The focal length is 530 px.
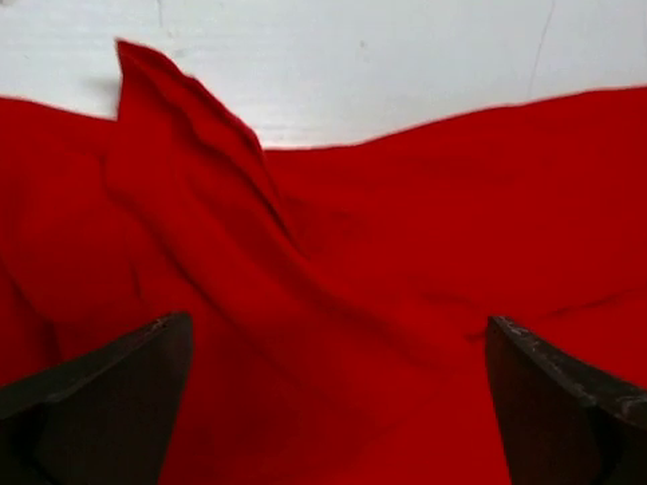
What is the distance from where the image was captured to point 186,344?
0.150 m

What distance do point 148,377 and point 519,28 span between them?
0.294 metres

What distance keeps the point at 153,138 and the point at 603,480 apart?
0.677ft

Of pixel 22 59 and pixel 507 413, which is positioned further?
pixel 22 59

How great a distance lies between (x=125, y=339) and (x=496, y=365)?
0.092 meters

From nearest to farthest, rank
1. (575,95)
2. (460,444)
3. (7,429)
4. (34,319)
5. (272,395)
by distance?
1. (7,429)
2. (34,319)
3. (272,395)
4. (460,444)
5. (575,95)

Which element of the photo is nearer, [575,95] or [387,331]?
[387,331]

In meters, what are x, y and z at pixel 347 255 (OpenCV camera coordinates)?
(0.012, 0.007, 0.262)

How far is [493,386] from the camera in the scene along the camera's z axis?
13.7cm

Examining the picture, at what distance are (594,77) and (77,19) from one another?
0.300 m

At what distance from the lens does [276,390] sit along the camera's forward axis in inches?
9.53

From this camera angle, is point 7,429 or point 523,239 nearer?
point 7,429

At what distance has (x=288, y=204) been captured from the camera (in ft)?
0.819

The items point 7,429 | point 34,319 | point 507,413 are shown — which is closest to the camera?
point 7,429

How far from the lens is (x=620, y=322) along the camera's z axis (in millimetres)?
343

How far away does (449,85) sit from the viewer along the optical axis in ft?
0.963

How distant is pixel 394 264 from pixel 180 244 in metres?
0.108

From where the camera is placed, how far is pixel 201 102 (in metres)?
0.235

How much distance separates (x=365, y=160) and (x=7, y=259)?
16.2cm

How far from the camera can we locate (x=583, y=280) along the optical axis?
0.327m

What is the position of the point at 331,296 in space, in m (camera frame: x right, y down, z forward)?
(0.004, 0.026, 0.252)

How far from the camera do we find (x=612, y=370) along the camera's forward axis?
340mm

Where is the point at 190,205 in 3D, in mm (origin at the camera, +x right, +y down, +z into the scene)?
(-57, -16, 232)
